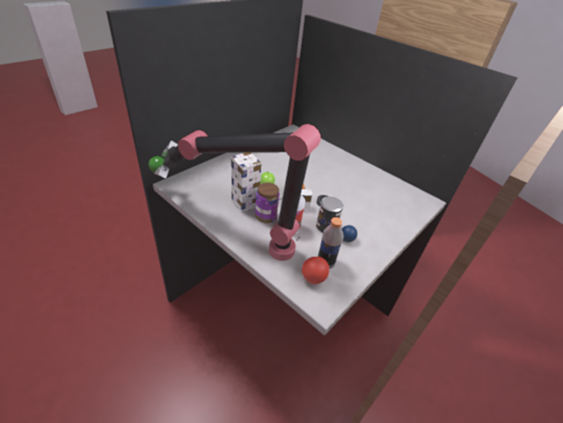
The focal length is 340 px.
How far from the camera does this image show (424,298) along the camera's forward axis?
198.6cm

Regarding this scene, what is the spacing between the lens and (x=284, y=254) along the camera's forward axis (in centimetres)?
102.2

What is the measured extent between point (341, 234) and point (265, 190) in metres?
0.290

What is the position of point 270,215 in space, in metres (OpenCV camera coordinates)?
(-0.037, 0.013, 1.135)

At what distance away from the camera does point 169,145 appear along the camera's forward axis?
1118 mm

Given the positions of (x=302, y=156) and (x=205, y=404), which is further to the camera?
(x=205, y=404)

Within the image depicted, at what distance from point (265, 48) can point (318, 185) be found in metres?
0.601

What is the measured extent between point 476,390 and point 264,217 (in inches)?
53.53

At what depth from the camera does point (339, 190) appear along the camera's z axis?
1.343 metres

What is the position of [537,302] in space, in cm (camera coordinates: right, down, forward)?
(152.5, 54.3, 203.9)

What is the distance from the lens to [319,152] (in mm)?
1552

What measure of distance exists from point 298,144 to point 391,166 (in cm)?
79.6

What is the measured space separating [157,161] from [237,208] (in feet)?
1.009

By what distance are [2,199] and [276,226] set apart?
88.60 inches

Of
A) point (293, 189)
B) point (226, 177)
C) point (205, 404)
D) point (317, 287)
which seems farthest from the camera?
point (205, 404)

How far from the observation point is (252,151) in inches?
34.40

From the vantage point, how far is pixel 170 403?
4.746 feet

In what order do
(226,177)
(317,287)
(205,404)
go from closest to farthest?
(317,287) < (226,177) < (205,404)

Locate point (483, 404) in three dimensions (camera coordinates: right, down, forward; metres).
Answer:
(0.923, 0.883, 1.563)

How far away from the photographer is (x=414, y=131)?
131.1cm

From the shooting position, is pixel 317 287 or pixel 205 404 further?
pixel 205 404

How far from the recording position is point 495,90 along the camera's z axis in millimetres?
1072

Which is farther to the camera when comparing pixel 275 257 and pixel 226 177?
pixel 226 177
